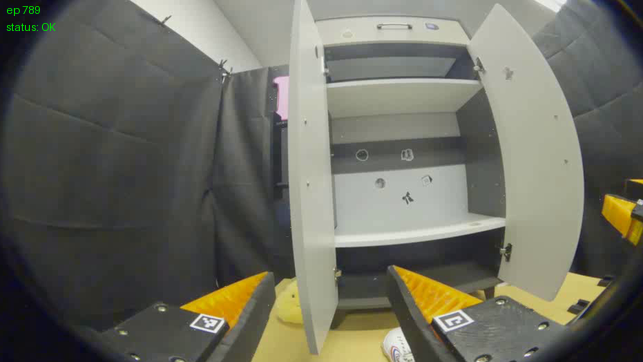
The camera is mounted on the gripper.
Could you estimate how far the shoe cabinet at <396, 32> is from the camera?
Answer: 50.5 centimeters
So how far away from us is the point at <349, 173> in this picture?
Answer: 77.4 centimeters
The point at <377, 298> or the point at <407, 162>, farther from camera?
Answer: the point at <407, 162>
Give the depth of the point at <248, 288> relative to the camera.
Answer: 13.2 centimeters
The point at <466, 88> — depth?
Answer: 50.6 centimeters
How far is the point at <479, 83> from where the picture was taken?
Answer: 46.3 centimeters
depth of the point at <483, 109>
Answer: 50.6 centimeters
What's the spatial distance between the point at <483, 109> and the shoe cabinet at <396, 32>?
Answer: 38.3 centimeters
